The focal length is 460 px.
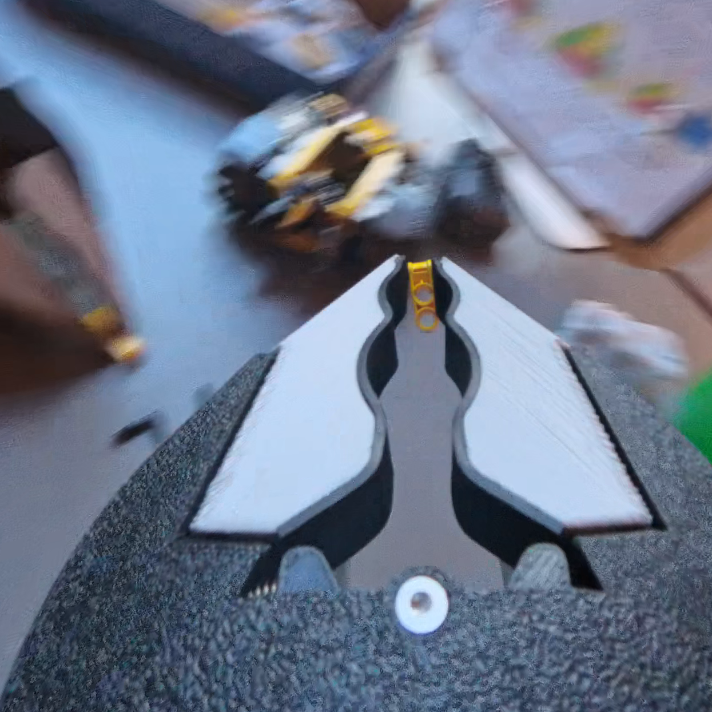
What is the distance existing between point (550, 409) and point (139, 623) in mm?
65

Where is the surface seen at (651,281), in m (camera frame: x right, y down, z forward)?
(0.295, -0.075, 0.411)

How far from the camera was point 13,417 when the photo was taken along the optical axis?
27.0cm

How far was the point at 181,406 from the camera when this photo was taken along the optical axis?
0.934 ft

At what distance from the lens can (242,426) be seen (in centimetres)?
8.4

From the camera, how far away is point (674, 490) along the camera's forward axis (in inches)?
2.53

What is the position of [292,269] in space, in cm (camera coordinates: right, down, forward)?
(-4.2, -6.6, 34.3)

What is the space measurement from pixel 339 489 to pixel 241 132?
0.297 metres

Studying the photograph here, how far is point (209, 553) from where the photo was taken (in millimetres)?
67

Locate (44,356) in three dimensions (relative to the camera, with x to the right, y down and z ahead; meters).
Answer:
(-0.167, -0.003, 0.286)

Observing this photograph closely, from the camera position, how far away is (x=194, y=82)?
1.382 feet

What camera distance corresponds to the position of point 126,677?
0.175 feet

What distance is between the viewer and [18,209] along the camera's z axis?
24.5cm

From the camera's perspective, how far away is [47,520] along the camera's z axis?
25.1 centimetres

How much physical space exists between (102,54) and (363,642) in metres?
0.515
